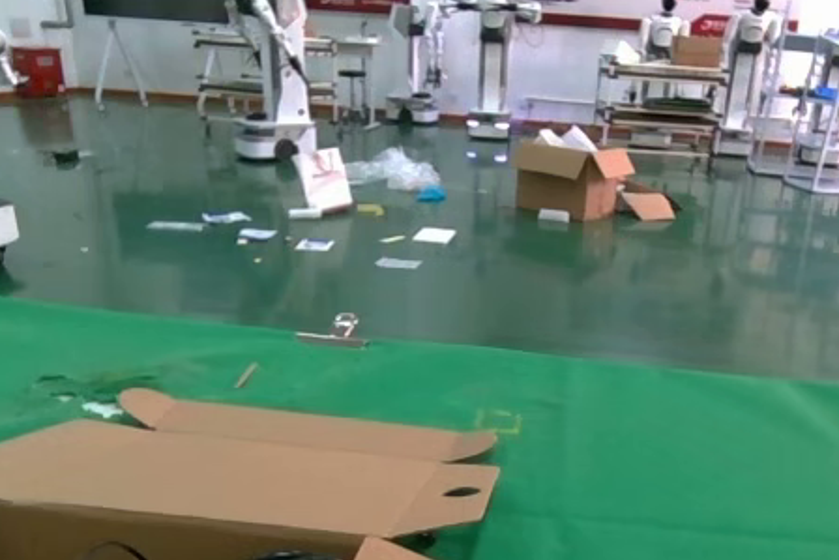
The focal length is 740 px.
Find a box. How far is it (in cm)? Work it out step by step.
Position in the image: (562, 178)
Opposite edges: (517, 178), (616, 186)
Span in pixels = sqrt((616 - 517)^2 + (186 - 178)^2) = 99 px
Real span ≈ 56.8 cm
Distance = focal length * real span / span in pixels = 740 * 56.8 / 99 = 424.6 cm
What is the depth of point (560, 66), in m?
5.954
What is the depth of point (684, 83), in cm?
567.6
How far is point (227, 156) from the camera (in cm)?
489.4
